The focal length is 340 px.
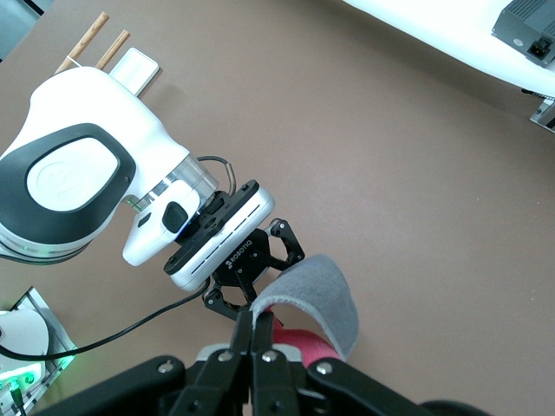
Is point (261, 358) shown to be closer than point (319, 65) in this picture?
Yes

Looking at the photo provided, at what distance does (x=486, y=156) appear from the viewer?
0.592 meters

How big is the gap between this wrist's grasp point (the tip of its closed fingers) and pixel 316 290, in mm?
39

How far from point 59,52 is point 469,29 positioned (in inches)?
39.87

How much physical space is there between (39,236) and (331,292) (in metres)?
0.244

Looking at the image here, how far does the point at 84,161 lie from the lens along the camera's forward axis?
28.5 cm

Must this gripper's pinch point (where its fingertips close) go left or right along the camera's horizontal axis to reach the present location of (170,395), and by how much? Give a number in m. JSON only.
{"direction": "left", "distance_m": 0.024}

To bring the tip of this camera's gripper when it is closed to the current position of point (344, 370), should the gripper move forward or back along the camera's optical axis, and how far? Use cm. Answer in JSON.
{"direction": "back", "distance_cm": 5.6}

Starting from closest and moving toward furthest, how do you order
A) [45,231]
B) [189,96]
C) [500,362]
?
[45,231] → [500,362] → [189,96]

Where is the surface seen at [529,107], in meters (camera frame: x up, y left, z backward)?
(0.182, -0.446, -0.594)

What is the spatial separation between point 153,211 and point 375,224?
40.4 cm

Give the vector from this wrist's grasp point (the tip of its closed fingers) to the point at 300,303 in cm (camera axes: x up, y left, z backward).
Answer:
(1.3, -2.1, -0.3)

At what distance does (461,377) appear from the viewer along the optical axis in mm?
522

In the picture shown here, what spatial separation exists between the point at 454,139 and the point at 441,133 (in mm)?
25

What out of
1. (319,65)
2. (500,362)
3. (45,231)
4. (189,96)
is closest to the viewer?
(45,231)

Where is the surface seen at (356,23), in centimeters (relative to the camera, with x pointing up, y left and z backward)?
(39.9, -16.6, -71.5)

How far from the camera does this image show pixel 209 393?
0.301 ft

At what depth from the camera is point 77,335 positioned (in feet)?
2.271

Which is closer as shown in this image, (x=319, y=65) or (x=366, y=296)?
(x=366, y=296)

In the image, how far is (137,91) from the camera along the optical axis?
800mm

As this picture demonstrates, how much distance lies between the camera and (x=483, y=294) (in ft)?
1.778

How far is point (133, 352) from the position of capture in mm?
655

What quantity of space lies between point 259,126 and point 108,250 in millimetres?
420

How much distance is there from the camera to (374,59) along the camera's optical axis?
2.250ft

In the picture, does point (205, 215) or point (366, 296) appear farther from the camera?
point (366, 296)

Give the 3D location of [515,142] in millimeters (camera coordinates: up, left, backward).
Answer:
(118, -416, -586)

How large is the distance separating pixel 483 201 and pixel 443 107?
0.627 ft
